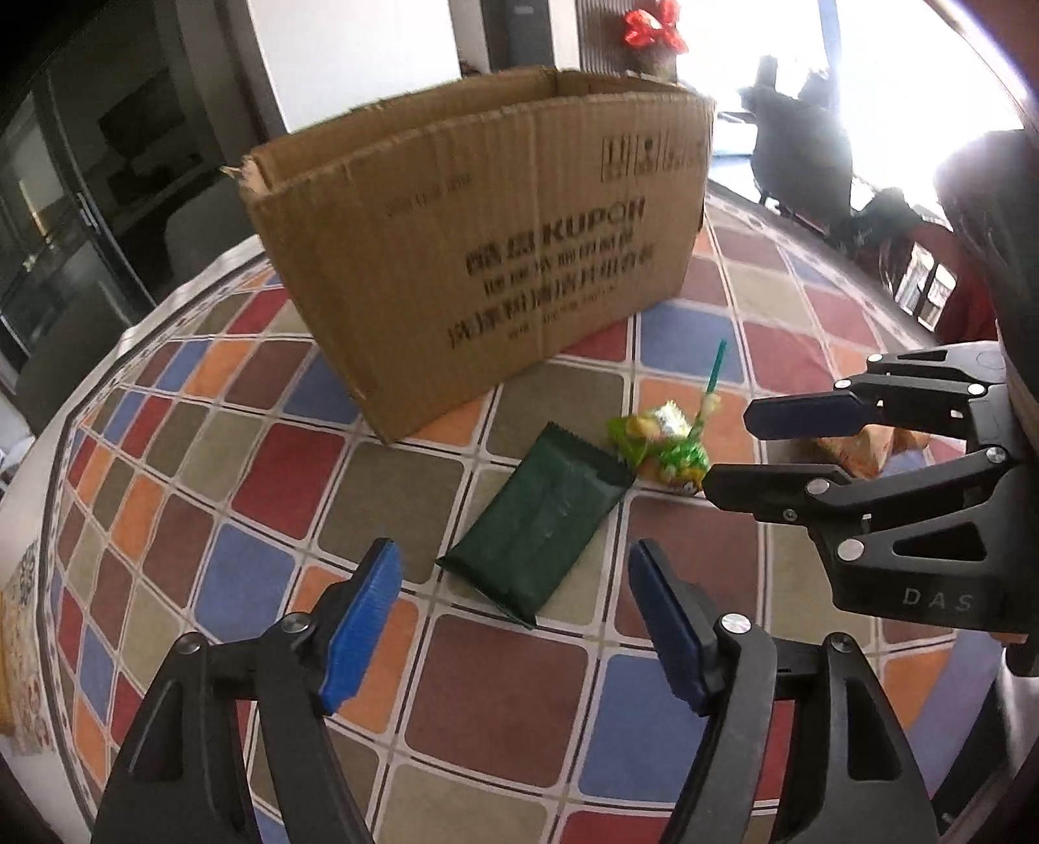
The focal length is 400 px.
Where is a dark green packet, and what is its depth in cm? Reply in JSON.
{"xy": [536, 528], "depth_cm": 17.1}
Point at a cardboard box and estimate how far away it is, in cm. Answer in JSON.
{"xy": [449, 235], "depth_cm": 13.5}
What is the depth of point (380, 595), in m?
0.094
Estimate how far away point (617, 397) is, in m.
0.216
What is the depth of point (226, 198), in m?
0.411
